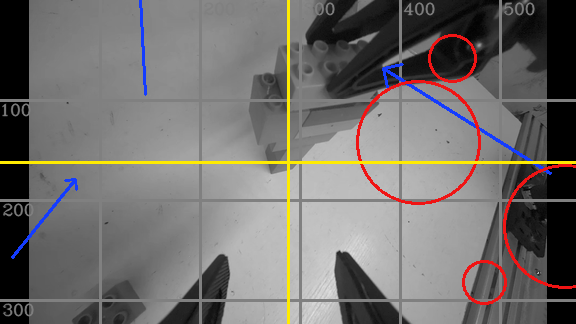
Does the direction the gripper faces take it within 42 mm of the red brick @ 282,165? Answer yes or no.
Yes.
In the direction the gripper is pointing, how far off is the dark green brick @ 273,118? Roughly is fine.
54 mm more.
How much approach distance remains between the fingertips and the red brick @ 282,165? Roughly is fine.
133 mm forward.
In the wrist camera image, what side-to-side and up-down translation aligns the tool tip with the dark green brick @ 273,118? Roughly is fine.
8 mm left and 57 mm up to line up with the dark green brick @ 273,118.
